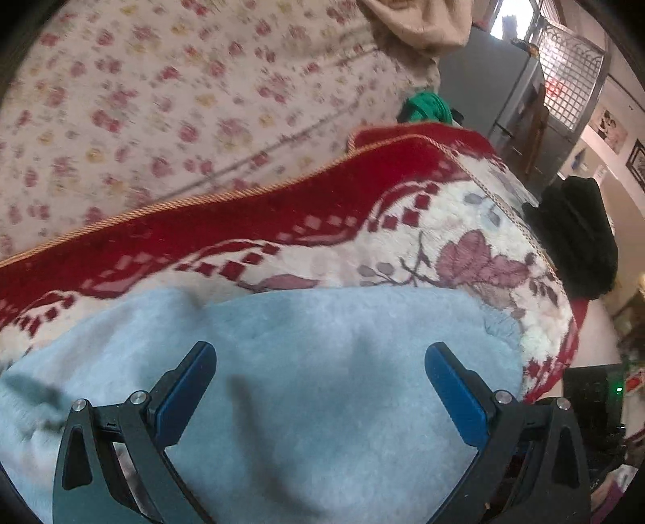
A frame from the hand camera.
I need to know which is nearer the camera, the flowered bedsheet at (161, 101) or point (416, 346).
point (416, 346)
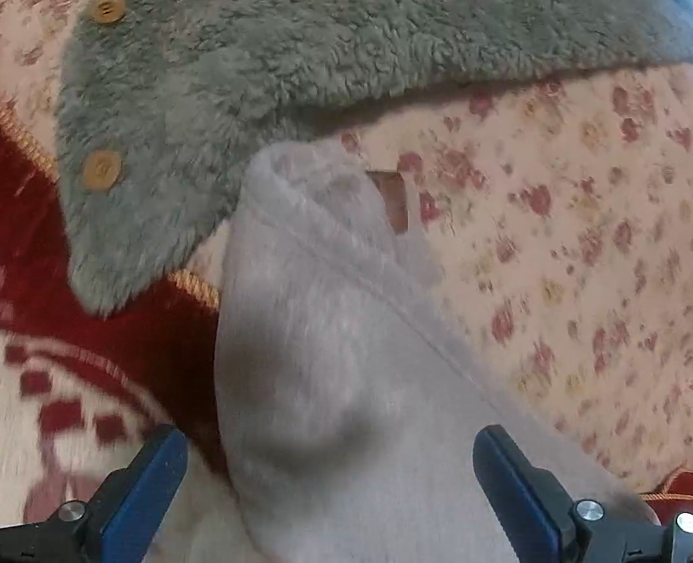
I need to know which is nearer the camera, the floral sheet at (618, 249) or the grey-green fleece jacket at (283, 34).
the grey-green fleece jacket
